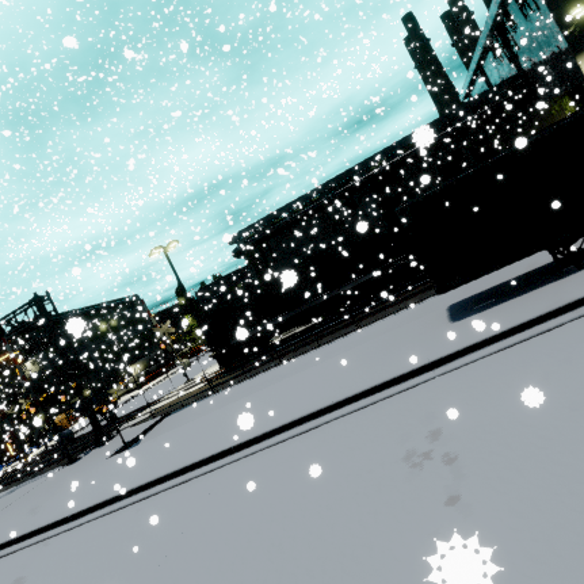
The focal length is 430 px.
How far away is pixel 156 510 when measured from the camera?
10509mm

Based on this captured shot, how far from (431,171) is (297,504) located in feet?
96.3

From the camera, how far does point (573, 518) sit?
4.36 meters

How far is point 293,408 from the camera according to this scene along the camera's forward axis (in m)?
12.1

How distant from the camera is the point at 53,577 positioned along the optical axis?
9614mm

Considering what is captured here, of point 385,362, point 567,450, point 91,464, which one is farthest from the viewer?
point 91,464

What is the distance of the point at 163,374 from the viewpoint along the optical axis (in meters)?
64.2

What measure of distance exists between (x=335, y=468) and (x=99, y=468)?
13434mm

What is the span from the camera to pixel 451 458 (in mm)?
6414

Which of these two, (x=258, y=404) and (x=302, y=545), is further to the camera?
(x=258, y=404)

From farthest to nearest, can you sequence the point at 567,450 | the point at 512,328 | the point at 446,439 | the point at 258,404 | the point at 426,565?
the point at 258,404 > the point at 512,328 > the point at 446,439 > the point at 567,450 > the point at 426,565

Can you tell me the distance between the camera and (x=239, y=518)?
7948mm

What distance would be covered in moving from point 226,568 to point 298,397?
6521 millimetres

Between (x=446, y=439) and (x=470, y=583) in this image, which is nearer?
(x=470, y=583)

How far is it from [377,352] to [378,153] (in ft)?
99.9

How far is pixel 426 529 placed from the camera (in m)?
5.26

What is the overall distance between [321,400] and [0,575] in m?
9.40

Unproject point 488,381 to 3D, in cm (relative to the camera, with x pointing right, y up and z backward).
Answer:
(369, -165, -829)

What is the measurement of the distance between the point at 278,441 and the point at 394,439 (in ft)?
12.2

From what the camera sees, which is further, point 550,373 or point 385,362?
point 385,362

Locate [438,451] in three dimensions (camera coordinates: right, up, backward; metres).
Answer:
(2.22, -2.41, -6.78)

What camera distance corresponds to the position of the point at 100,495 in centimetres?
1333

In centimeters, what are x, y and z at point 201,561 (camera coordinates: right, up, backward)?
(-144, -425, -716)
